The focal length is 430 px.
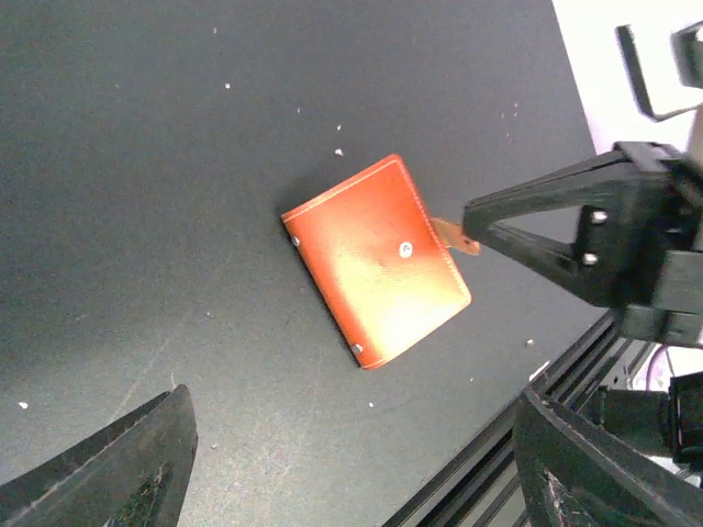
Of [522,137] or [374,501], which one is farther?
[522,137]

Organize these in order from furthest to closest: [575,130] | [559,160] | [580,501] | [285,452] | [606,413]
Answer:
[575,130] → [559,160] → [606,413] → [285,452] → [580,501]

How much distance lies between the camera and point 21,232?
6.43 inches

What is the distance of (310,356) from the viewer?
24.0 centimetres

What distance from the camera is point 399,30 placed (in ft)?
1.148

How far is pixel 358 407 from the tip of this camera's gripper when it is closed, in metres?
0.168

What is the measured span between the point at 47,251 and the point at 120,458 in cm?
13.7

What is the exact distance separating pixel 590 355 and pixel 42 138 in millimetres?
521

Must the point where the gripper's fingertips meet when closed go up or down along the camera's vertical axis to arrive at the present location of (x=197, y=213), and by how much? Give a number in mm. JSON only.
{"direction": "up", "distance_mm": 59}

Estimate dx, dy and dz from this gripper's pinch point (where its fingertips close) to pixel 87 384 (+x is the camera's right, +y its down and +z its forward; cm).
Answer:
(-10.5, 1.3, 7.3)

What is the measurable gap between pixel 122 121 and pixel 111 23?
48 millimetres

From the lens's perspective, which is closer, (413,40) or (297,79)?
(297,79)

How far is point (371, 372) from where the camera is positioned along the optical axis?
267 millimetres

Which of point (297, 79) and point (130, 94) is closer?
point (130, 94)

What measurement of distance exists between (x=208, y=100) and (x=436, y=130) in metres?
0.200

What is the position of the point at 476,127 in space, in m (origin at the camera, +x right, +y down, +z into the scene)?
(0.116, -0.130, 0.403)

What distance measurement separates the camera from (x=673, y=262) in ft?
0.541

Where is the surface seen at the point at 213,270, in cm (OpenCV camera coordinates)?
(-6.8, 0.2, 21.2)

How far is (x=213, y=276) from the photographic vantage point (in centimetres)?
21.1

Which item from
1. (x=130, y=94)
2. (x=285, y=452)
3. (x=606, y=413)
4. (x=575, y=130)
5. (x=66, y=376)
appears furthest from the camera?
(x=575, y=130)

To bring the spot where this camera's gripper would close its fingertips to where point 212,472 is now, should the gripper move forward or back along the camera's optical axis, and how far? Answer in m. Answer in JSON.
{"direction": "forward", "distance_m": 0.099}

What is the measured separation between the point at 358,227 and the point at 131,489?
185 mm

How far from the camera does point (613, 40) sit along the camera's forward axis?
2.060 ft

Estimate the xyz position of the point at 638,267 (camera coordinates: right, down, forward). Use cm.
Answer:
(12.6, 0.0, 18.7)

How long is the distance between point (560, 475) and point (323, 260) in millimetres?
178

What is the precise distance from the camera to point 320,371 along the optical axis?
242 millimetres

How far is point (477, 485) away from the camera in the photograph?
1.046ft
